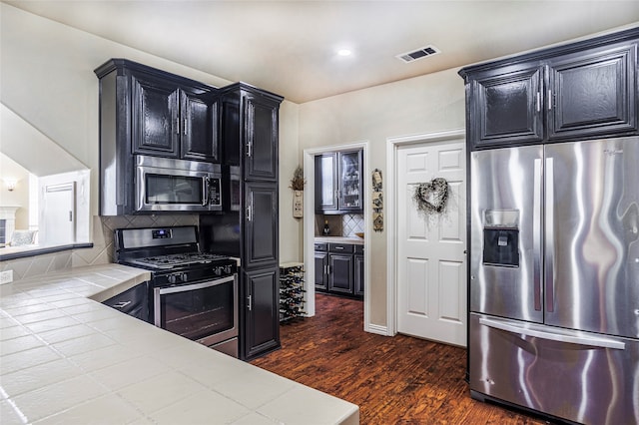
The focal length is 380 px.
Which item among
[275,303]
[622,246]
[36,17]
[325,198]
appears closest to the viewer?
[622,246]

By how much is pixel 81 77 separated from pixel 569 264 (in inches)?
142

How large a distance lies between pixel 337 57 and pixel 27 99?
2.31 meters

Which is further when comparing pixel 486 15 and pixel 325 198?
pixel 325 198

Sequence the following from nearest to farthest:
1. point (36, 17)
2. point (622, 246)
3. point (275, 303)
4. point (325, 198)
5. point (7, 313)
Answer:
1. point (7, 313)
2. point (622, 246)
3. point (36, 17)
4. point (275, 303)
5. point (325, 198)

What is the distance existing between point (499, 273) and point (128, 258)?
108 inches

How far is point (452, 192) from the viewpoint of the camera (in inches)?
144

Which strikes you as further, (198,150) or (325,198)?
(325,198)

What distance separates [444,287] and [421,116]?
5.56 ft

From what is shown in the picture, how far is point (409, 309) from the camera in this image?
3.93m

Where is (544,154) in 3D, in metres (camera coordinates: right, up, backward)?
(1.44, 0.37, -2.41)

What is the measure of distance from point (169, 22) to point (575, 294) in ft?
10.5

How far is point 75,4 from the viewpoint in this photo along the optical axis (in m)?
2.43

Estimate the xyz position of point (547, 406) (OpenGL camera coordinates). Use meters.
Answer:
(1.42, -1.21, -2.35)

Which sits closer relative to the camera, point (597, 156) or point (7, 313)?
point (7, 313)

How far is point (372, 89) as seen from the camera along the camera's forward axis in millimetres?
4035

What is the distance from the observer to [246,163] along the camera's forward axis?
3254 millimetres

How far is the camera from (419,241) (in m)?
3.86

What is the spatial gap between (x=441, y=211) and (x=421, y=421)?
1979mm

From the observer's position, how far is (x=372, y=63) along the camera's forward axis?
3.38m

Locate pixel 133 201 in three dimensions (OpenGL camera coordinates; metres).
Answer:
(-1.35, 0.08, -2.75)

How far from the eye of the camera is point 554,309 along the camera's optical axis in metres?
2.36

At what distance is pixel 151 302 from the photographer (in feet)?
8.49
